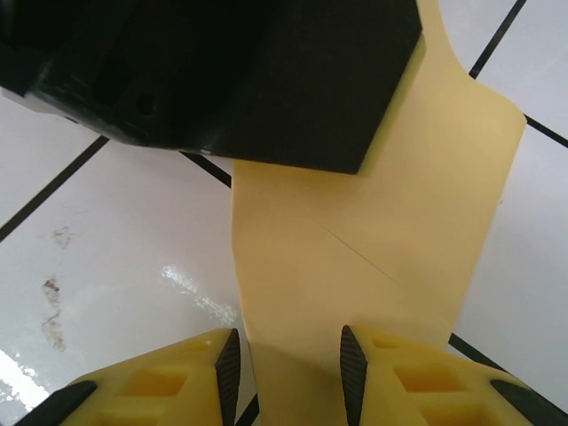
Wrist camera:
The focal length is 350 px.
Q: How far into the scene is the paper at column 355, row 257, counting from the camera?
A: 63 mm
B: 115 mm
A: B
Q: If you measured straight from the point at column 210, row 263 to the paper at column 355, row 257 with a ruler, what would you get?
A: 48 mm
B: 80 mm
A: A
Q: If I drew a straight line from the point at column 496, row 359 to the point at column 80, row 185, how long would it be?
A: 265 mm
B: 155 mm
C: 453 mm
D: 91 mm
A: B
